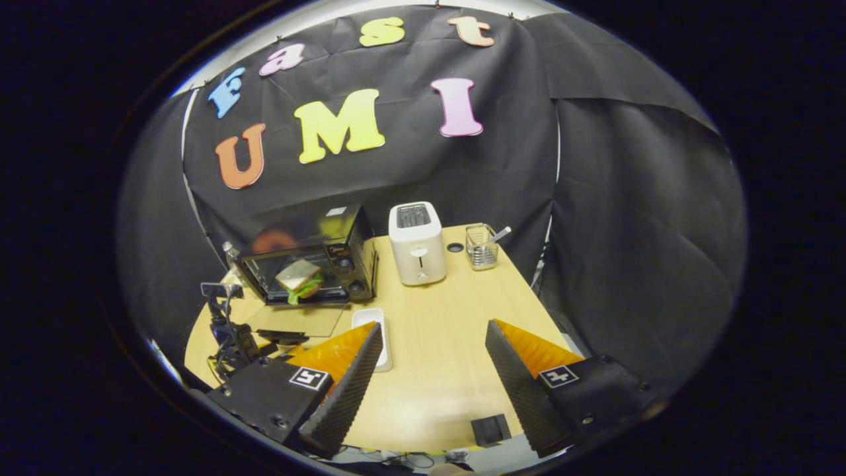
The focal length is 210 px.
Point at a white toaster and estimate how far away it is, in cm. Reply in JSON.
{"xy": [415, 235], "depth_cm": 46.8}
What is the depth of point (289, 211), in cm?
78.8
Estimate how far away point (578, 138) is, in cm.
55.7
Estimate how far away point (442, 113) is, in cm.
66.1
